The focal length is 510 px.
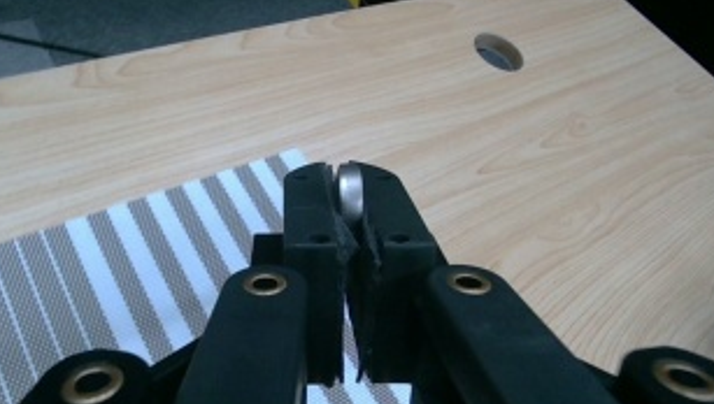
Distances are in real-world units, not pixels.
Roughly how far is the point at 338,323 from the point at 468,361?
1.06 inches

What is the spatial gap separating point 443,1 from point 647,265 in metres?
0.295

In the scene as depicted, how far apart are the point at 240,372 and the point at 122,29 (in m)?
1.421

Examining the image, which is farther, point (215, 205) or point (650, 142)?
point (650, 142)

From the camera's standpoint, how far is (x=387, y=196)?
0.104 metres

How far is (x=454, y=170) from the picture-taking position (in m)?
0.376

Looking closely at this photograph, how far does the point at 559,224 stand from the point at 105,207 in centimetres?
30.7

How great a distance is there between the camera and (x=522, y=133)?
425 millimetres

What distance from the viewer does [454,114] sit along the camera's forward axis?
410 millimetres

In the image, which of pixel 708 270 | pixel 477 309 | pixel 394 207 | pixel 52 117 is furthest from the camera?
pixel 708 270

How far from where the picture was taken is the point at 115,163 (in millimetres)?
286

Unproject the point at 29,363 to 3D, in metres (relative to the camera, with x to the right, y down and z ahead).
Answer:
(-0.151, 0.074, 0.214)

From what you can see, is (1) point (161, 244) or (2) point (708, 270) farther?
(2) point (708, 270)

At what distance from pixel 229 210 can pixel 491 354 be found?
0.249 meters

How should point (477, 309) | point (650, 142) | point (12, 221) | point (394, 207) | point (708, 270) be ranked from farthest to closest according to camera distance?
point (650, 142) > point (708, 270) > point (12, 221) > point (394, 207) > point (477, 309)

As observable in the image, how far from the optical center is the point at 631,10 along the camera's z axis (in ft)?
2.025

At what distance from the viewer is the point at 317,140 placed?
0.348 metres

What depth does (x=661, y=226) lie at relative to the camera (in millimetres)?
416

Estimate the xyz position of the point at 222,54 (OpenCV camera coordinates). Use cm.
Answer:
(-9.9, -10.8, 36.5)

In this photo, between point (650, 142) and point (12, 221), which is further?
point (650, 142)

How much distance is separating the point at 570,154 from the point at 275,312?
1.339ft

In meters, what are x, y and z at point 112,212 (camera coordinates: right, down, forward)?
(-0.136, 0.006, 0.268)

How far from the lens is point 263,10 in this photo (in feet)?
4.835
